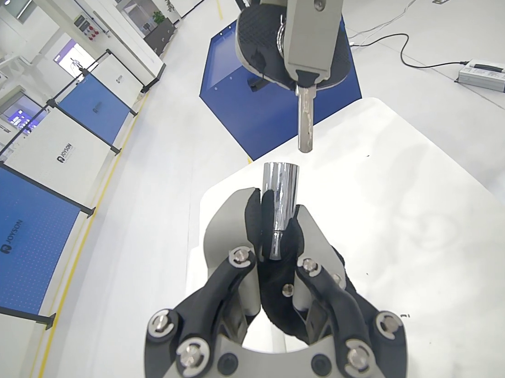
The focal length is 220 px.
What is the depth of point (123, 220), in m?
2.33
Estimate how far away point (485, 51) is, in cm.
121.0
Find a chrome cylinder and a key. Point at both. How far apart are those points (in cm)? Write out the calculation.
Chrome cylinder: at (280, 192), depth ≈ 10.9 cm
Key: at (304, 116), depth ≈ 10.8 cm
Gap in the image plane ≈ 4.0 cm
Depth gap = 10.9 - 10.8 = 0.1 cm
Distance = sqrt(gap in the image plane^2 + depth gap^2) = sqrt(4.0^2 + 0.1^2) = 4.0 cm
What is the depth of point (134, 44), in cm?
473.4
